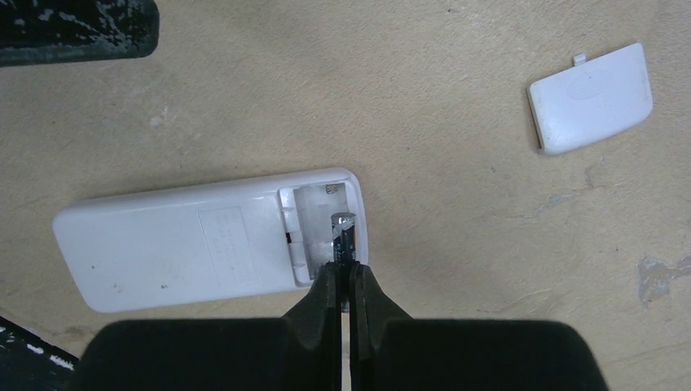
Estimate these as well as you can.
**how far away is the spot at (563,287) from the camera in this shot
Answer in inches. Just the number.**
7.5

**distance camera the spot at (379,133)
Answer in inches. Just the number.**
6.2

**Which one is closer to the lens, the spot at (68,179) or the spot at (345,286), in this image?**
spot at (345,286)

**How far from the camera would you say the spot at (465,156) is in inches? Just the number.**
6.4

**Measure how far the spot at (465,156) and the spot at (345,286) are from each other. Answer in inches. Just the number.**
3.4

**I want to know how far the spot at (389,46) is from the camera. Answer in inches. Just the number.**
5.7

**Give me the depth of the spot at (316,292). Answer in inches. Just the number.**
4.0

